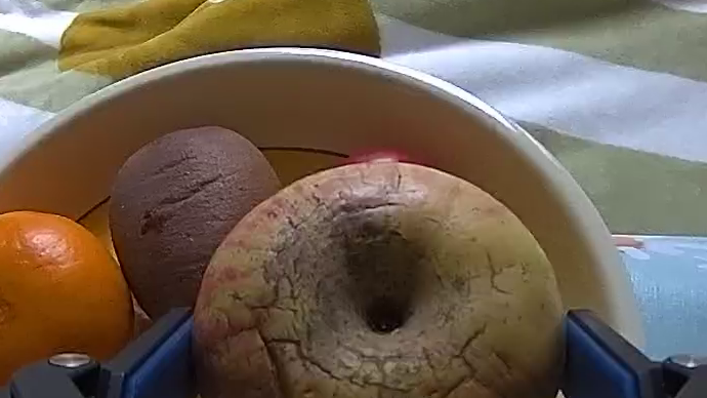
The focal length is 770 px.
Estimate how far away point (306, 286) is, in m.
0.119
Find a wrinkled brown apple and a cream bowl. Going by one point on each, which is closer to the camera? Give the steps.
Wrinkled brown apple: pixel (379, 322), depth ≈ 12.1 cm
Cream bowl: pixel (312, 109), depth ≈ 23.3 cm
Compare the depths: 12.1 < 23.3
Closer to the camera: wrinkled brown apple
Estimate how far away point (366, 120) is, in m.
0.229
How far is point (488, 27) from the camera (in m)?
0.532
